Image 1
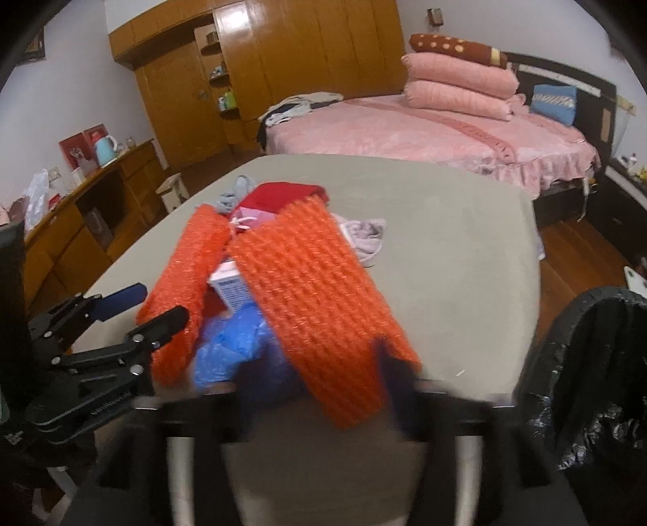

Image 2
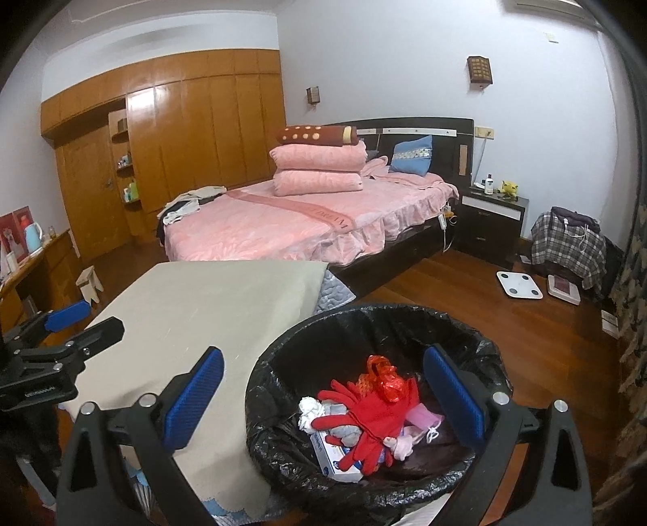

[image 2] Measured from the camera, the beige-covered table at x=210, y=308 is 0.49m away.
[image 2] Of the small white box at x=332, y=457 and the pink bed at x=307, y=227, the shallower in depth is the small white box.
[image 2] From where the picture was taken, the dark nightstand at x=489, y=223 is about 1.39m away.
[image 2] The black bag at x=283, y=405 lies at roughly 0.28m from the camera.
